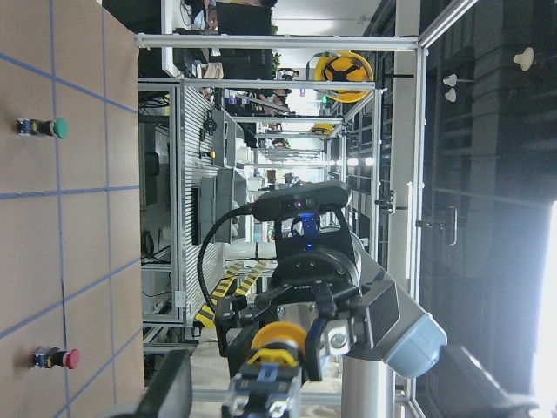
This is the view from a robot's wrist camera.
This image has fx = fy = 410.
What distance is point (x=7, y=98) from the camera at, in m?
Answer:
Its depth is about 0.687 metres.
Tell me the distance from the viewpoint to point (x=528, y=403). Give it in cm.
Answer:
11.0 centimetres or so.
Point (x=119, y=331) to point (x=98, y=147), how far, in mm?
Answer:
~492 millimetres
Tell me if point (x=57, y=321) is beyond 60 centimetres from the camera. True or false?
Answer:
True.
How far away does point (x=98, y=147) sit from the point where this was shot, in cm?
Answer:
100.2 centimetres or so.
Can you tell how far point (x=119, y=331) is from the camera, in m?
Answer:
I'd estimate 1.100 metres.
